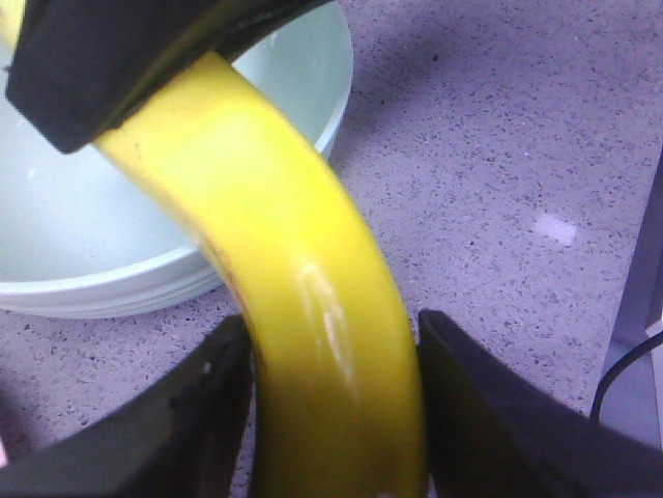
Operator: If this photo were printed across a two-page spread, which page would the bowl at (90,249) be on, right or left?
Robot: Left.
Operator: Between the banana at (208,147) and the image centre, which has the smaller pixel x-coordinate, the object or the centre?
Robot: The object.
